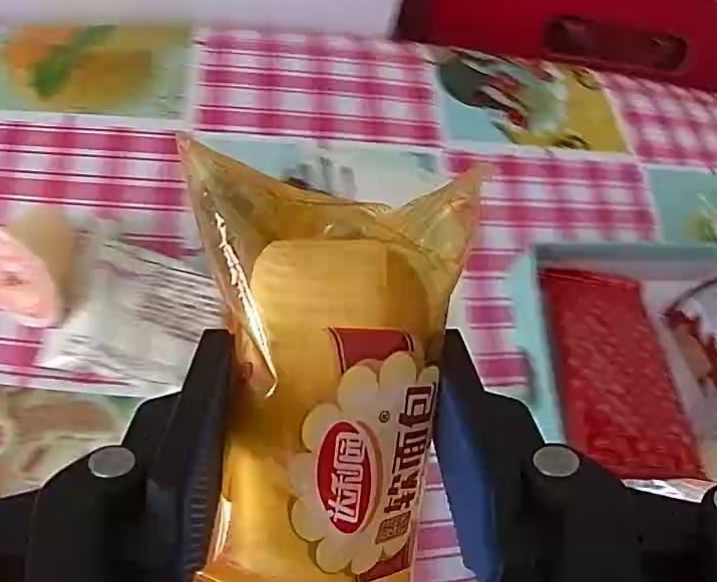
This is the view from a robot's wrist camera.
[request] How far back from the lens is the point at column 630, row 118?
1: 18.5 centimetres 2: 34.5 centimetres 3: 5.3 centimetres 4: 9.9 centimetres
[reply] 2
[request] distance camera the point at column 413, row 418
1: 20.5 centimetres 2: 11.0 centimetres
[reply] 2
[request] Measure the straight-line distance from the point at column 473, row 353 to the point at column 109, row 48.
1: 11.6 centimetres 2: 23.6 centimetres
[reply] 2
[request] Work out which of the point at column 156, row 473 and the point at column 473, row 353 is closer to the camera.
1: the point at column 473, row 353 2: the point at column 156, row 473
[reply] 2
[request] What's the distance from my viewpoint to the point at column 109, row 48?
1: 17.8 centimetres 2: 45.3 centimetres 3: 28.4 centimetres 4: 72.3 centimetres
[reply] 3
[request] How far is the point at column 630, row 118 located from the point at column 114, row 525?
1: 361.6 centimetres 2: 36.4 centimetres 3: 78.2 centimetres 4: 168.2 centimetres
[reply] 2
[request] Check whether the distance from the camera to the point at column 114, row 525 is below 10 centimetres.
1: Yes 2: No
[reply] 1
